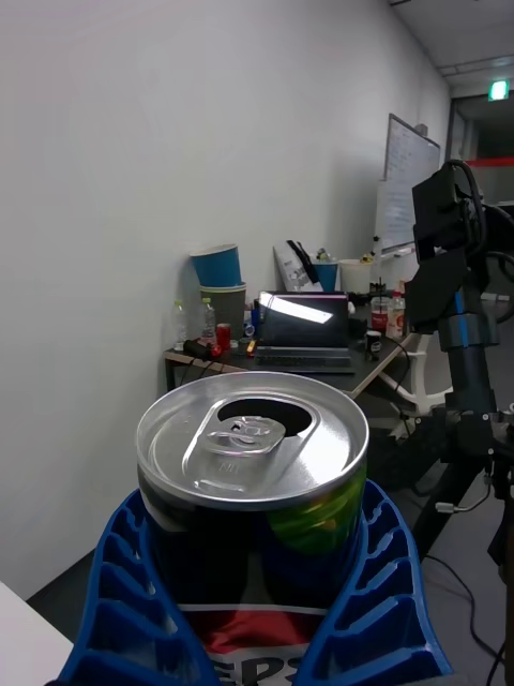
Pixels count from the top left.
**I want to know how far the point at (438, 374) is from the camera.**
Roughly 2.11 metres.

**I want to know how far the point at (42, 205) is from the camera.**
Roughly 1.19 metres.

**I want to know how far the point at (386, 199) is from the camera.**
Roughly 2.91 metres.

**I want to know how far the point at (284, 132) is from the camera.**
Roughly 2.21 metres.

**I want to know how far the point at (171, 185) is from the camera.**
Roughly 1.60 metres.

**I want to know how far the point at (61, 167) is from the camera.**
Roughly 1.22 metres.

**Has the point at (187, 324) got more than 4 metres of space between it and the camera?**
No.

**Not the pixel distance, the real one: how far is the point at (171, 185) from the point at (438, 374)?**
Roughly 1.54 metres.

